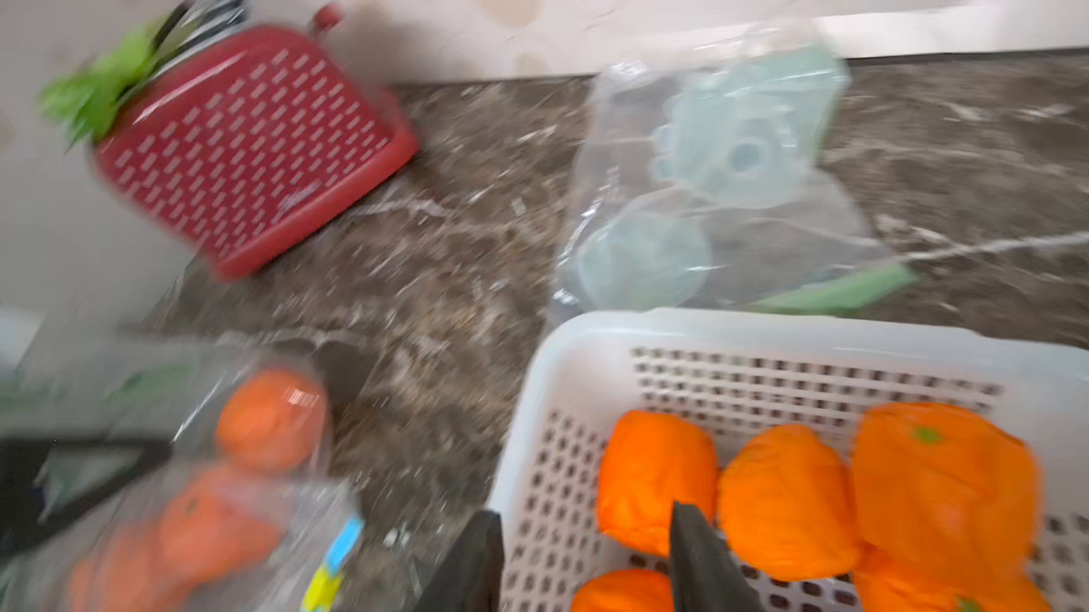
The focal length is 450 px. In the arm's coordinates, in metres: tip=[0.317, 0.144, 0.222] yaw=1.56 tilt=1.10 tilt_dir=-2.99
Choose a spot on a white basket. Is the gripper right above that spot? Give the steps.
White basket: at (778, 331)
Going straight down, the gripper lands at: (695, 584)
Gap right in the picture ~ 0.062 m
Gap up in the picture ~ 0.092 m
Picture right, in the arm's axes = (cos(yaw), sin(yaw)) = (cos(1.56), sin(1.56)) = (0.011, 1.000)
Picture up, in the arm's axes = (-sin(yaw), cos(yaw)) = (-1.000, 0.011)
Move = gap right * picture right + gap up * picture up = 0.062 * (0.011, 1.000) + 0.092 * (-1.000, 0.011) = (-0.091, 0.063) m
Goal = tip + move = (0.317, 0.144) + (-0.091, 0.063) = (0.226, 0.207) m
Length of the move = sqrt((-0.091)**2 + 0.063**2) = 0.111 m
Lined up (within 0.02 m)? 0.111 >= 0.02, so no
